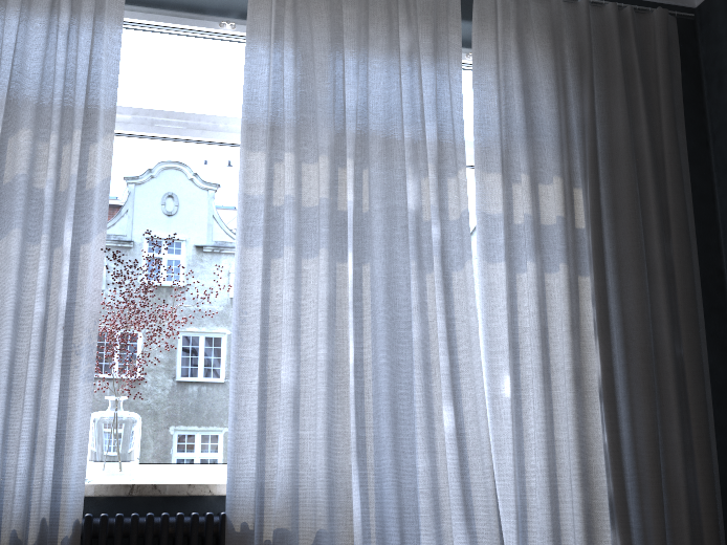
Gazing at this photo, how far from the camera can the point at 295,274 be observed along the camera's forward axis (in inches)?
127

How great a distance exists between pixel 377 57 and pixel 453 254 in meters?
0.82

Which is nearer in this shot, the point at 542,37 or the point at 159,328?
the point at 159,328

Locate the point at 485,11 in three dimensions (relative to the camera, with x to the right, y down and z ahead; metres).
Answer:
(0.49, -1.05, 3.69)

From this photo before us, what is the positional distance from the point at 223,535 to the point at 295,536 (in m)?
0.23

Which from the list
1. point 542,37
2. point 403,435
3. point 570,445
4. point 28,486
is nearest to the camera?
point 28,486

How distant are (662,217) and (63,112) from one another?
7.52ft

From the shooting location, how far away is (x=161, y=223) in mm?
3566

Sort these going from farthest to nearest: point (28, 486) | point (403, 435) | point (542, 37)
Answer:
point (542, 37) > point (403, 435) > point (28, 486)

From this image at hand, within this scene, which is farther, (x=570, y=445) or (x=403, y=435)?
(x=570, y=445)

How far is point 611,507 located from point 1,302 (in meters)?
2.18

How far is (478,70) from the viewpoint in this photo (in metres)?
3.63

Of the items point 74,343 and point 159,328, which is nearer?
point 74,343

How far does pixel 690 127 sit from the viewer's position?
401 cm

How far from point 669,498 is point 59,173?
7.93ft

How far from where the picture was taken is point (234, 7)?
12.4 feet

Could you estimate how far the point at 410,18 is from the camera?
3.56 m

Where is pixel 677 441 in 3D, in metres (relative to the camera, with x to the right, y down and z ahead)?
(1.15, 0.62, 3.38)

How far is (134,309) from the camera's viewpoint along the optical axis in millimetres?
3265

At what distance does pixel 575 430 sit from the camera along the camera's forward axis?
3.36 metres

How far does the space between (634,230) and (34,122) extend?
2.22 metres

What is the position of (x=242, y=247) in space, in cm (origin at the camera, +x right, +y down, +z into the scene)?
(-42, -9, 321)

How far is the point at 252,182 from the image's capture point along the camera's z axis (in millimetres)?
3273
